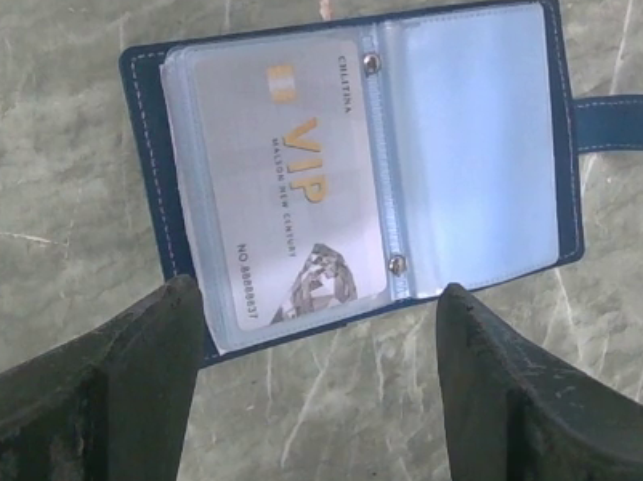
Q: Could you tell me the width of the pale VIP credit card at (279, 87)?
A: 5.3cm
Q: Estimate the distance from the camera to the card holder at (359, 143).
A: 22.7cm
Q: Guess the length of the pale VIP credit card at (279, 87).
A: 8.7cm
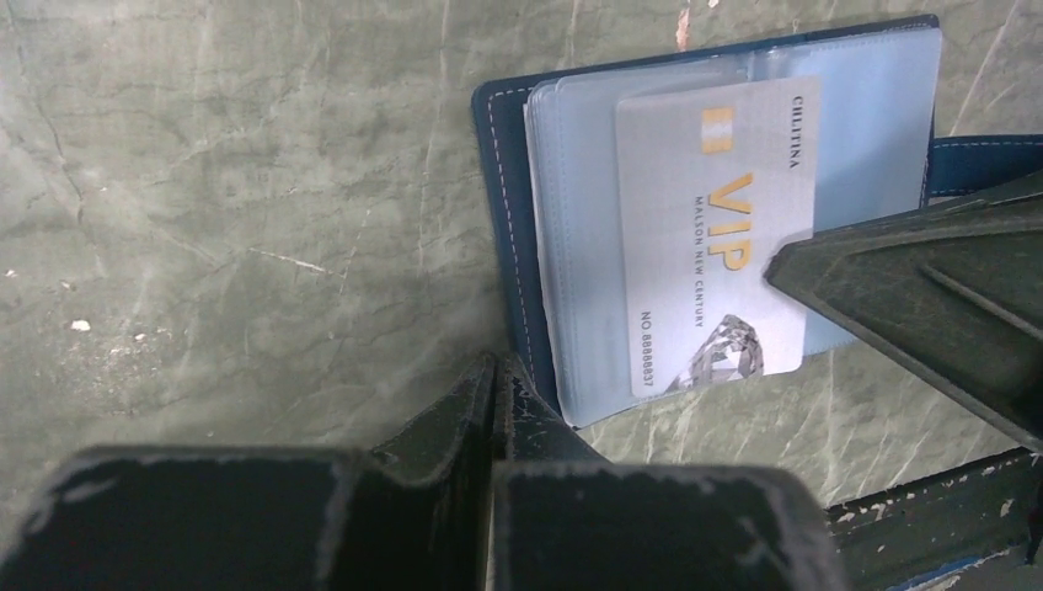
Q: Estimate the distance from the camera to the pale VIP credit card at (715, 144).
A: 14.1cm
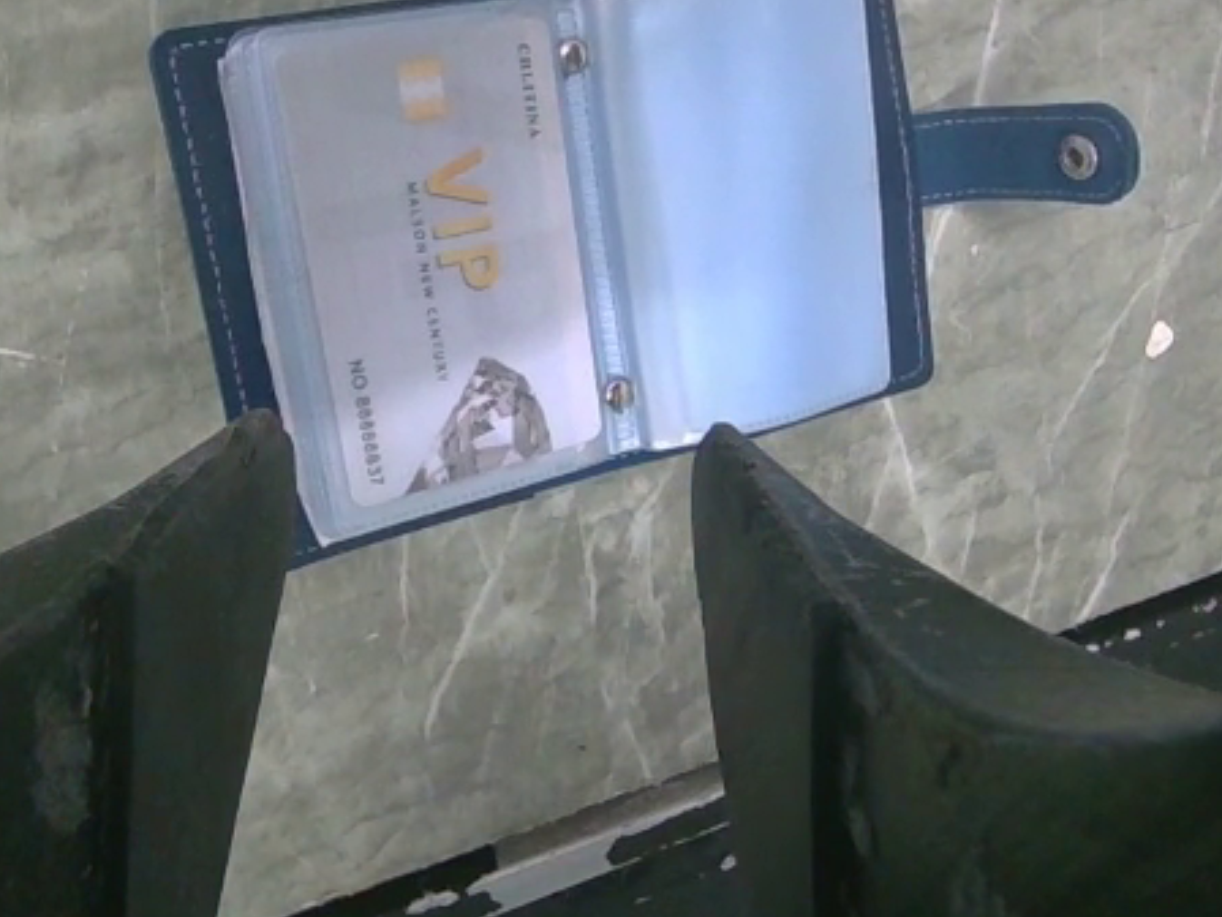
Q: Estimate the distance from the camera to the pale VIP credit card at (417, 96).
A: 21.7cm
